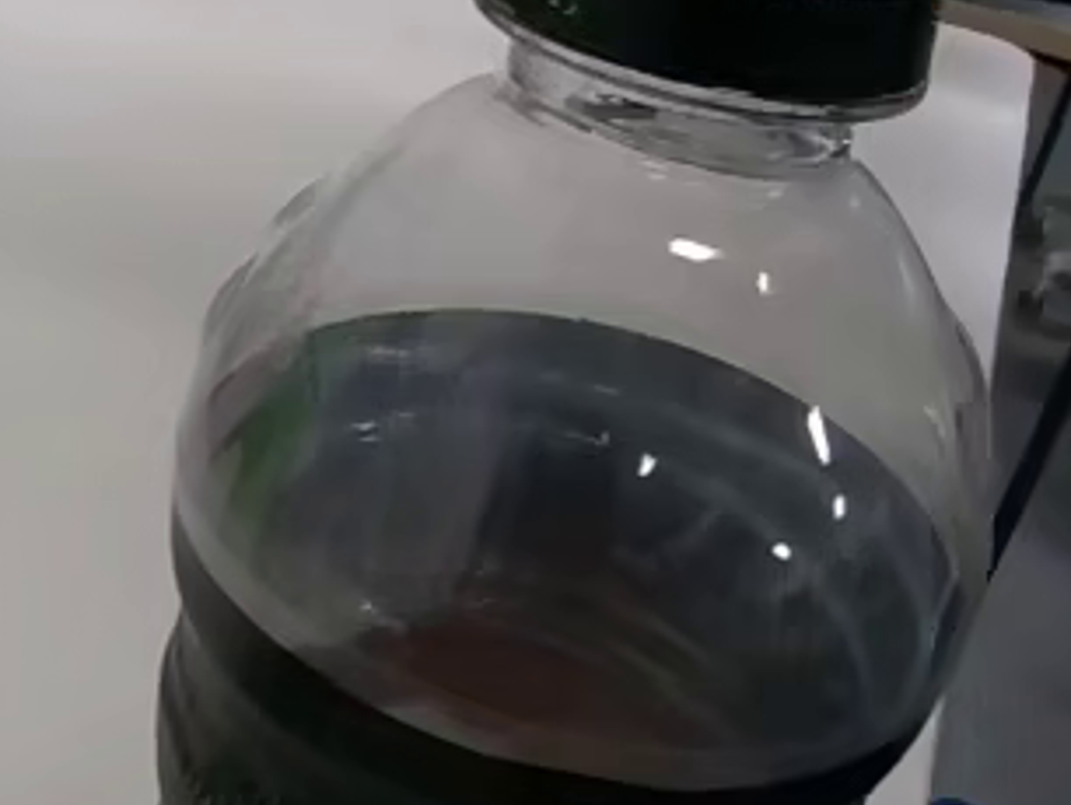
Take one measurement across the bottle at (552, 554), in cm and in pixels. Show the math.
Physical size ~ 6.4 cm
Endpoints: (176, 528), (979, 585)
Size in pixels = sqrt((979 - 176)**2 + (585 - 528)**2) = 805 px
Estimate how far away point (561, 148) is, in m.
0.095
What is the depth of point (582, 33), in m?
0.089
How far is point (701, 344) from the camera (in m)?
0.093
